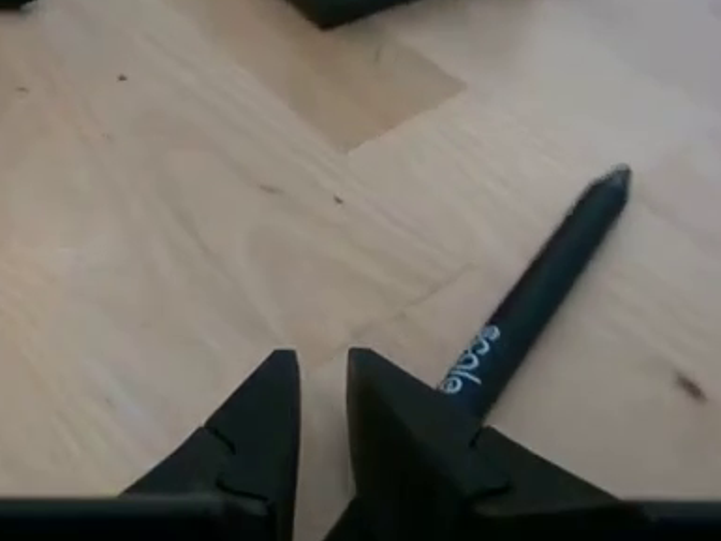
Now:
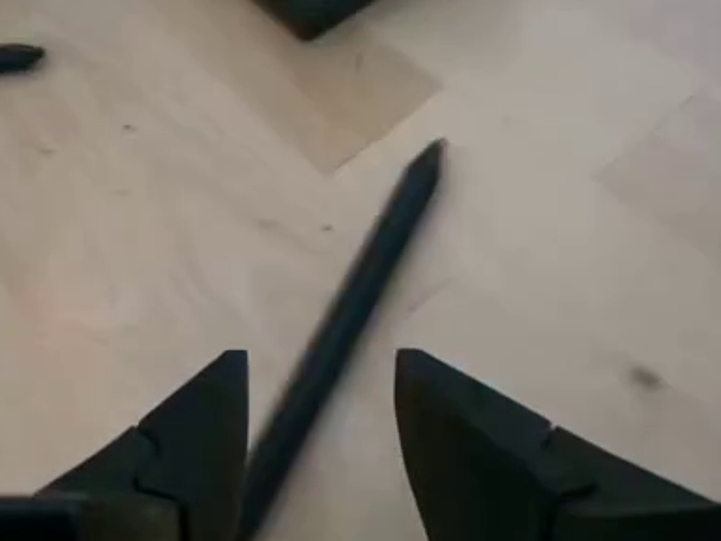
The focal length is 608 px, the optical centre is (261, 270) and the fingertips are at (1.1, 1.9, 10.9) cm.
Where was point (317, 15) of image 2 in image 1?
[339, 10]
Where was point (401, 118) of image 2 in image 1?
[422, 111]
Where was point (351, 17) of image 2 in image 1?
[371, 16]
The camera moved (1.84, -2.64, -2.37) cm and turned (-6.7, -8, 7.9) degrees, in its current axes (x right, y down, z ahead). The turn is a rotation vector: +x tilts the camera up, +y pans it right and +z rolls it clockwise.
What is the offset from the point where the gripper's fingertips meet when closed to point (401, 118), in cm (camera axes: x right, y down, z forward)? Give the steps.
In image 1: (422, 111)
Lens distortion: small
Corrected for the turn = (422, 111) rotated by (6.7, 8, -7.9) degrees = (495, -6)
Parallax in y = -6 - 118 = -124 px
Pixels from centre = -6 - 270 = -276 px
Depth = (focal length * move down - pixels from centre * move ahead) / parallax = (608 * (-2.64) - (-276) * (-2.37)) / (-124) = (-1605.12 - 654.12) / (-124) = -2259.24 / (-124) = 18.2 cm
Right of the camera = (x - centre x) * depth / focal length = (401 - 261) * 18.2 / 608 = 4.2 cm
Down from the camera = (y - centre y) * depth / focal length = (118 - 270) * 18.2 / 608 = -4.5 cm
Offset = (right, down, depth) - fingertips = (4.2, -4.5, 18.2) - (1.1, 1.9, 10.9) = (3.1, -6.4, 7.3) cm
If I closed now, would that point be between the fingertips? no
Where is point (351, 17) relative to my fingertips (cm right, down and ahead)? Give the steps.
In image 1: (371, 16)
Lens distortion: small
Corrected for the turn = (371, 16) rotated by (6.7, 8, -7.9) degrees = (426, -103)
Parallax in y = -103 - 17 = -120 px
Pixels from centre = -103 - 270 = -373 px
Depth = (focal length * move down - pixels from centre * move ahead) / parallax = (608 * (-2.64) - (-373) * (-2.37)) / (-120) = (-1605.12 - 884.01) / (-120) = -2489.13 / (-120) = 20.7 cm
Right of the camera = (x - centre x) * depth / focal length = (351 - 261) * 20.7 / 608 = 3.1 cm
Down from the camera = (y - centre y) * depth / focal length = (17 - 270) * 20.7 / 608 = -8.6 cm
Offset = (right, down, depth) - fingertips = (3.1, -8.6, 20.7) - (1.1, 1.9, 10.9) = (2.0, -10.5, 9.8) cm
If I closed now, would that point be between the fingertips? no
